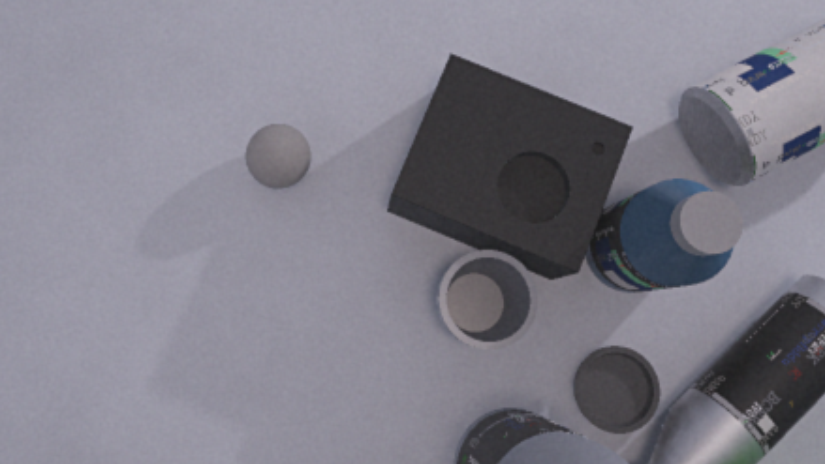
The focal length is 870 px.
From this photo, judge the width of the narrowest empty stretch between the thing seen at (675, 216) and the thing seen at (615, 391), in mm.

Approx. 33 mm.

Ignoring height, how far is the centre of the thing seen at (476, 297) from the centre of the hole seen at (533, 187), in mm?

Approx. 65 mm.

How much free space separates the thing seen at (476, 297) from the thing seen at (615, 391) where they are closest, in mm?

Approx. 48 mm.

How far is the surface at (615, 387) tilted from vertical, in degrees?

Approx. 90°.

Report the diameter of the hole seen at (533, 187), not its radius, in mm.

Approx. 40 mm.

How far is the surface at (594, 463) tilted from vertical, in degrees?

Approx. 27°.

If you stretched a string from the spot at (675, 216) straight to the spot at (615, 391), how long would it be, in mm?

Approx. 150 mm.

